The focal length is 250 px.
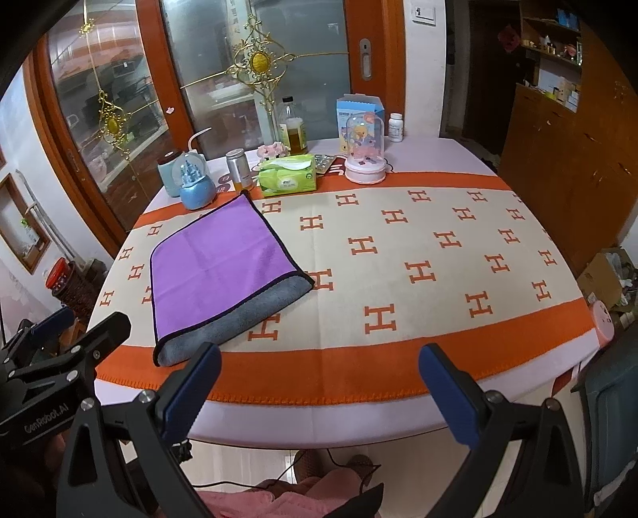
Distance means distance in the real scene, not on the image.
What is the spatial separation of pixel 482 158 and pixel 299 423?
10.488 ft

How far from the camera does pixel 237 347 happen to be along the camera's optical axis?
34.0 centimetres

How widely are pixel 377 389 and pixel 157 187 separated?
1232mm

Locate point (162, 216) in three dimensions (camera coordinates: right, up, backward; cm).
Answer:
(-46.6, 16.8, -59.8)

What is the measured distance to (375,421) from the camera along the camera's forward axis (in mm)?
261

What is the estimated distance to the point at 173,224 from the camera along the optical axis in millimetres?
561

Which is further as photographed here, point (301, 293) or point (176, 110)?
point (176, 110)

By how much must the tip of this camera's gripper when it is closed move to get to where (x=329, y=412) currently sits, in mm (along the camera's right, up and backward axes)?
(11, -140, -146)

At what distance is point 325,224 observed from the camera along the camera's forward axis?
1.604 feet

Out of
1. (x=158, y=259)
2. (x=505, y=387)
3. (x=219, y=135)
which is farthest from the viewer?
(x=219, y=135)

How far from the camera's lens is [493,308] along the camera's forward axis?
331 millimetres

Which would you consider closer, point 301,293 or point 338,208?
point 301,293

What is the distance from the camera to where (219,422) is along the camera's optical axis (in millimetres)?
270

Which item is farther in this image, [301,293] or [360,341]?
[301,293]

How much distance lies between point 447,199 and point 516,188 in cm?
196.8

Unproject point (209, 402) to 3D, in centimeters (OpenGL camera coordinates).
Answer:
(-15.9, -18.4, -28.8)

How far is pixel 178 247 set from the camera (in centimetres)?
48.8

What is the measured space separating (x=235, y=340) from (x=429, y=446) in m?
0.96

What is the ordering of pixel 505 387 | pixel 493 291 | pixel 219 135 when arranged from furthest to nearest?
pixel 219 135
pixel 493 291
pixel 505 387

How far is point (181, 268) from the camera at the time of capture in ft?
1.47

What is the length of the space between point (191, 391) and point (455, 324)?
1.174 feet

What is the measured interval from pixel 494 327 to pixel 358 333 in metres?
0.23

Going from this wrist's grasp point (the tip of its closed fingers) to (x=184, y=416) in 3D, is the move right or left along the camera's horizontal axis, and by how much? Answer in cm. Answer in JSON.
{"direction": "left", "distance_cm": 5.3}

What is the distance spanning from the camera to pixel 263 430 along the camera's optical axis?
0.866ft

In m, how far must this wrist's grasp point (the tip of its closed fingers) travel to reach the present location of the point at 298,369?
0.21

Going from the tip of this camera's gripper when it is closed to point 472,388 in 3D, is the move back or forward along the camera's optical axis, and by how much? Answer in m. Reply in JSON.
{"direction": "back", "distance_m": 0.057}

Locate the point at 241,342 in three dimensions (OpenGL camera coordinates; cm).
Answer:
(-11.9, -10.4, -34.4)
